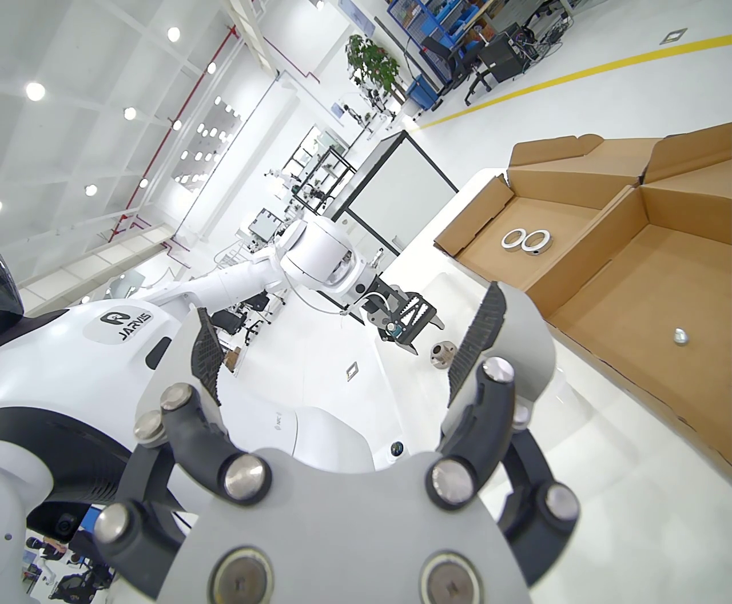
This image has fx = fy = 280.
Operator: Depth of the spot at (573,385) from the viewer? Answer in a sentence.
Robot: From where the picture was taken, the spot at (573,385) is about 32.4 centimetres away.
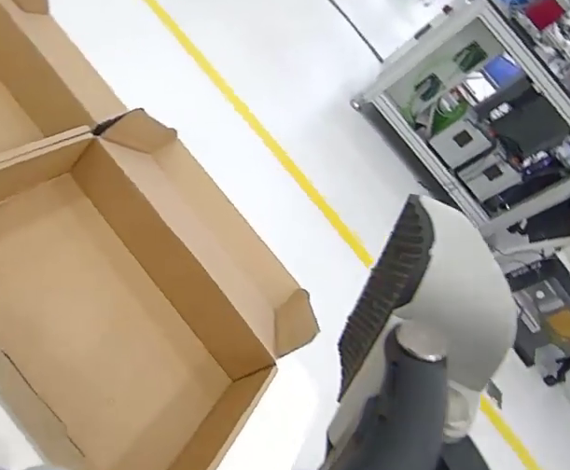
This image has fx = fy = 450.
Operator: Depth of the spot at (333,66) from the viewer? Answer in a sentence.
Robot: From where the picture was taken, the spot at (333,66) is about 320.7 centimetres away.
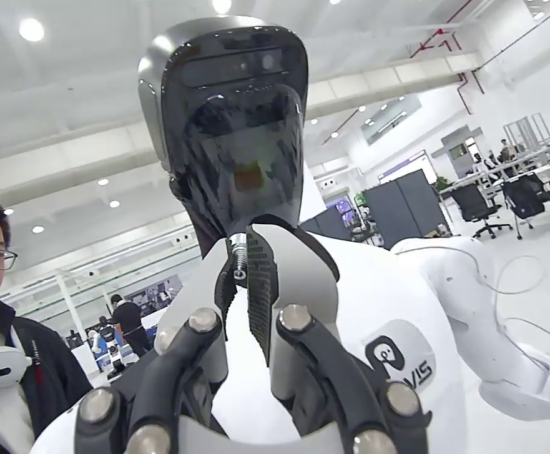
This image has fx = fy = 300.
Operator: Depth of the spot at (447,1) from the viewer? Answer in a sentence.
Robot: From where the picture was taken, the spot at (447,1) is about 540.7 centimetres away.
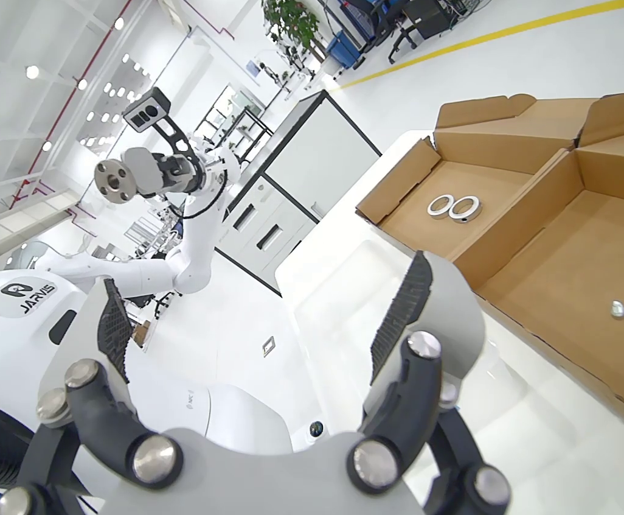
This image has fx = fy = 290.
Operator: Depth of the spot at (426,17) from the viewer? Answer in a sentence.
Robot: From where the picture was taken, the spot at (426,17) is about 322.0 centimetres away.
